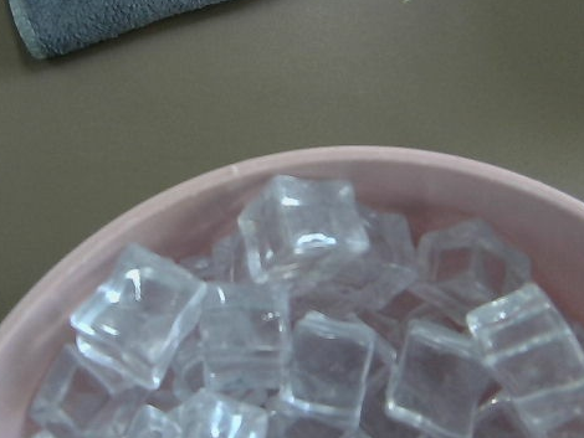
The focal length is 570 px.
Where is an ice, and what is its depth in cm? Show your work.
Position in the image: (133, 323)
Edge pixels: (97, 289), (181, 339)
Span in pixels = √((181 − 97)² + (339 − 289)²) = 98 px
True span ≈ 2.6 cm
Distance from the camera = focal length × true span / span in pixels = 570 × 2.6 / 98 = 15.1 cm
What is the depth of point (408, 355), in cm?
14.9
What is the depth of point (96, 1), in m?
0.23
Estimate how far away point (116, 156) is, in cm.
23.7
